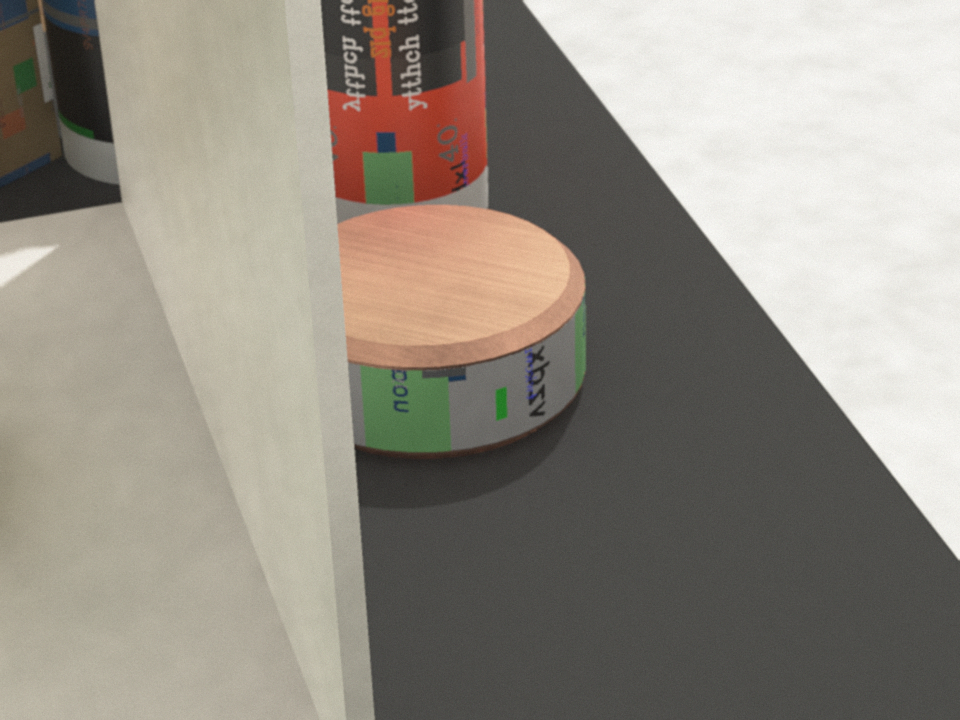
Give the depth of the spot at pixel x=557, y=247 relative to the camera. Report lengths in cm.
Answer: The spot at pixel x=557, y=247 is at a depth of 56.1 cm.
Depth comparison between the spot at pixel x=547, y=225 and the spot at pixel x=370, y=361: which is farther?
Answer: Between the spot at pixel x=547, y=225 and the spot at pixel x=370, y=361, the object deeper in the scene is the spot at pixel x=547, y=225.
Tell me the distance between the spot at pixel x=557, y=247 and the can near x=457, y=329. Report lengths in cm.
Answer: The can near x=457, y=329 lies at a distance from the spot at pixel x=557, y=247 of about 5.0 cm.
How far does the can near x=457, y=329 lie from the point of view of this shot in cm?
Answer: Seen from the camera, the can near x=457, y=329 lies at a depth of 52.6 cm.
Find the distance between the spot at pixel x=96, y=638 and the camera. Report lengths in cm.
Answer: The range from the camera to the spot at pixel x=96, y=638 is 47.0 cm.
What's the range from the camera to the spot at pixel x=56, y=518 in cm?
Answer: The z-distance from the camera to the spot at pixel x=56, y=518 is 51.1 cm.
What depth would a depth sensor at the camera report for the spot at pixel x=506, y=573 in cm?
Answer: The distance from the camera to the spot at pixel x=506, y=573 is 49.6 cm.
